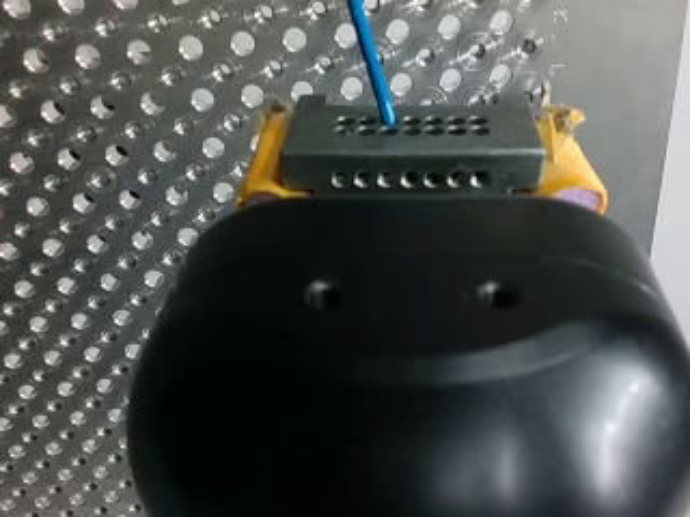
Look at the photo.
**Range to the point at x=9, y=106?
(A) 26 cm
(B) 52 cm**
A

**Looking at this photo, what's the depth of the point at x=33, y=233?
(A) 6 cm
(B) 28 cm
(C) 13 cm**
B

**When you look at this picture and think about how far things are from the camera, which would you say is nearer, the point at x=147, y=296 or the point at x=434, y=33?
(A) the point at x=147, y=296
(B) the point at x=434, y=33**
B

